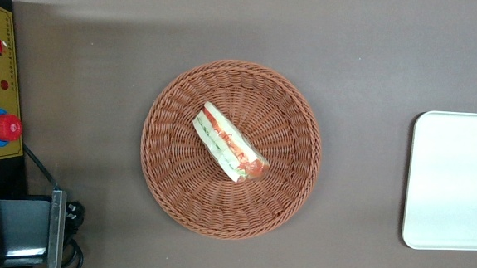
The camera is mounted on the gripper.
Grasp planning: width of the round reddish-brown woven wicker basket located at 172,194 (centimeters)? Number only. 29.2
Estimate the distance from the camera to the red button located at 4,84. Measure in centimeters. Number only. 50.1
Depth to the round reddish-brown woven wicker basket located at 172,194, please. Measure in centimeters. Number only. 54.7
